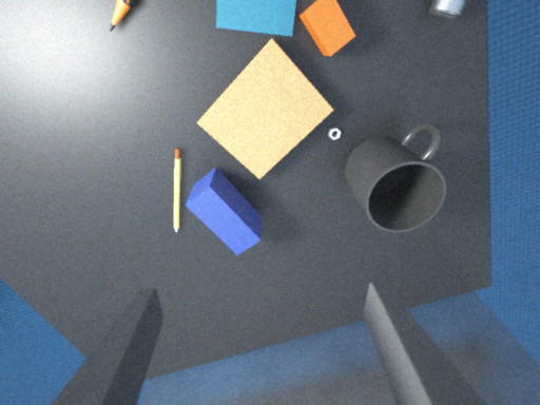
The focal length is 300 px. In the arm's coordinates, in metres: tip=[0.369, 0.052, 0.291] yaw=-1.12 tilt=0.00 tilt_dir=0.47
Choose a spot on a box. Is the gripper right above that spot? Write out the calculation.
Box: pixel (266, 111)
Where the gripper would land: (260, 111)
Error right in the picture ~ 0.007 m
Error up in the picture ~ 0.000 m
Picture right, in the arm's axes = (cos(yaw), sin(yaw)) = (cos(-1.12), sin(-1.12)) = (0.436, -0.900)
Picture up, in the arm's axes = (-sin(yaw), cos(yaw)) = (0.900, 0.436)
Move = error right * picture right + error up * picture up = 0.007 * (0.436, -0.900) + 0.000 * (0.900, 0.436) = (0.003, -0.006) m
New position = tip + move = (0.369, 0.052) + (0.003, -0.006) = (0.372, 0.046) m
Distance to move = sqrt(0.003**2 + (-0.006)**2) = 0.007 m
Lined up (within 0.02 m)? 0.007 < 0.02, so yes
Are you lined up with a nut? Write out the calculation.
Nut: pixel (336, 135)
Where the gripper would land: (260, 111)
Error right in the picture ~ 0.097 m
Error up in the picture ~ -0.036 m
Picture right, in the arm's axes = (cos(yaw), sin(yaw)) = (cos(-1.12), sin(-1.12)) = (0.436, -0.900)
Picture up, in the arm's axes = (-sin(yaw), cos(yaw)) = (0.900, 0.436)
Move = error right * picture right + error up * picture up = 0.097 * (0.436, -0.900) + (-0.036) * (0.900, 0.436) = (0.010, -0.103) m
New position = tip + move = (0.369, 0.052) + (0.010, -0.103) = (0.379, -0.051) m
Distance to move = sqrt(0.010**2 + (-0.103)**2) = 0.103 m
Lined up (within 0.02 m)? 0.103 >= 0.02, so no
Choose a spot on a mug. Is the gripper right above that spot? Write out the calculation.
Mug: pixel (401, 187)
Where the gripper would land: (260, 111)
Error right in the picture ~ 0.191 m
Error up in the picture ~ -0.107 m
Picture right, in the arm's axes = (cos(yaw), sin(yaw)) = (cos(-1.12), sin(-1.12)) = (0.436, -0.900)
Picture up, in the arm's axes = (-sin(yaw), cos(yaw)) = (0.900, 0.436)
Move = error right * picture right + error up * picture up = 0.191 * (0.436, -0.900) + (-0.107) * (0.900, 0.436) = (-0.013, -0.219) m
New position = tip + move = (0.369, 0.052) + (-0.013, -0.219) = (0.356, -0.167) m
Distance to move = sqrt((-0.013)**2 + (-0.219)**2) = 0.219 m
Lined up (within 0.02 m)? 0.219 >= 0.02, so no
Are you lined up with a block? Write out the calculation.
Block: pixel (327, 25)
Where the gripper would land: (260, 111)
Error right in the picture ~ 0.067 m
Error up in the picture ~ 0.084 m
Picture right, in the arm's axes = (cos(yaw), sin(yaw)) = (cos(-1.12), sin(-1.12)) = (0.436, -0.900)
Picture up, in the arm's axes = (-sin(yaw), cos(yaw)) = (0.900, 0.436)
Move = error right * picture right + error up * picture up = 0.067 * (0.436, -0.900) + 0.084 * (0.900, 0.436) = (0.105, -0.024) m
New position = tip + move = (0.369, 0.052) + (0.105, -0.024) = (0.474, 0.028) m
Distance to move = sqrt(0.105**2 + (-0.024)**2) = 0.108 m
Lined up (within 0.02 m)? 0.108 >= 0.02, so no
